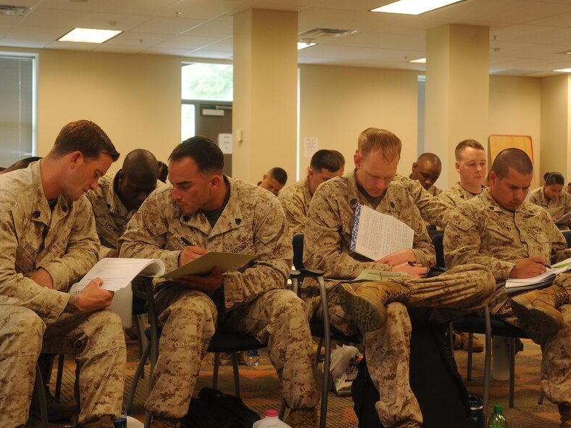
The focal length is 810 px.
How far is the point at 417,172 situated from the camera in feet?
20.1

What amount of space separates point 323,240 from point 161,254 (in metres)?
0.80

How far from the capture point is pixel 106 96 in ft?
42.7

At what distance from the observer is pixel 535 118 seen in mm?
16327

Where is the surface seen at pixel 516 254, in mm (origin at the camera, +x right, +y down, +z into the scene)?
(1081, 188, 3759)

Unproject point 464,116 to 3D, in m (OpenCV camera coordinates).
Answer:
(2.36, -1.28, 10.55)

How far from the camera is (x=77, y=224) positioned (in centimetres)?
331

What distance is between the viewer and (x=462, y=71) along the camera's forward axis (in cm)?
1049

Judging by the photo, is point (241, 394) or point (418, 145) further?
point (418, 145)

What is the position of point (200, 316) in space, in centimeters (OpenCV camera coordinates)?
(-31, 38, 299)

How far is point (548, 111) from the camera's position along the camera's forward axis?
53.2 ft

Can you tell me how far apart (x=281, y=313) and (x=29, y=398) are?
0.96 m

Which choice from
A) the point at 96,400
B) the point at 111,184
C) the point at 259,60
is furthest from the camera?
the point at 259,60

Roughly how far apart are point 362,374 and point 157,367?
0.86 metres

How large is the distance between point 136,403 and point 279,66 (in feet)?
20.5

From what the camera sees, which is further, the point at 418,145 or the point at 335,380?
the point at 418,145

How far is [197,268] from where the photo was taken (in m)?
2.99

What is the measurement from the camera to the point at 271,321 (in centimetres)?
312

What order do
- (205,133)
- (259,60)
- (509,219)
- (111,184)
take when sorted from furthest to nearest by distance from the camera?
(205,133) → (259,60) → (111,184) → (509,219)

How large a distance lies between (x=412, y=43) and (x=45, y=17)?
17.0 feet

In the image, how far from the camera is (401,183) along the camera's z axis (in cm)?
417

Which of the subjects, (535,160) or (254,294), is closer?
(254,294)

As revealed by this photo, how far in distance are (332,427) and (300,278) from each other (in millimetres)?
700
